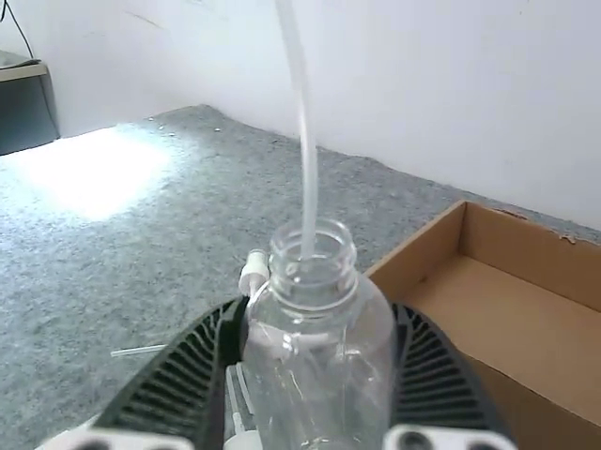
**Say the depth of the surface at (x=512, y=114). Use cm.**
roughly 43.6 cm

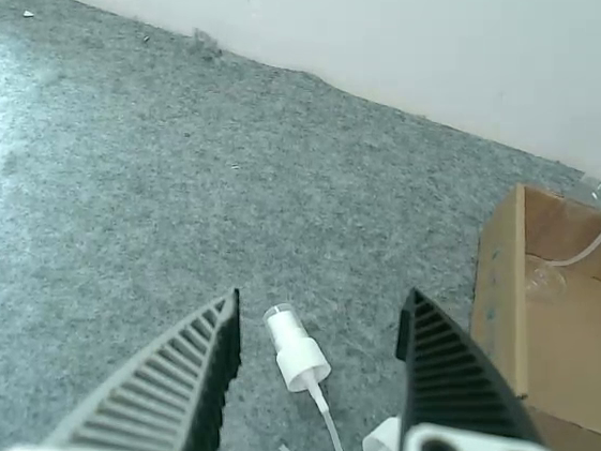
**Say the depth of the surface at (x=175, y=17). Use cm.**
roughly 52.6 cm

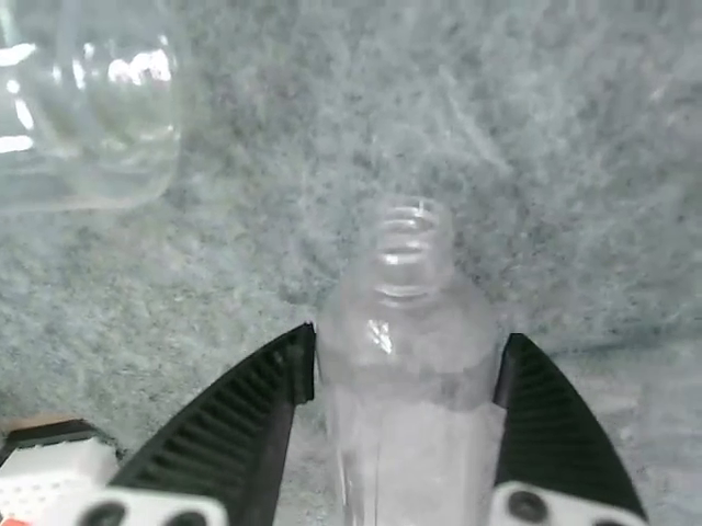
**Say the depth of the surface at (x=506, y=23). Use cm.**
roughly 9.7 cm

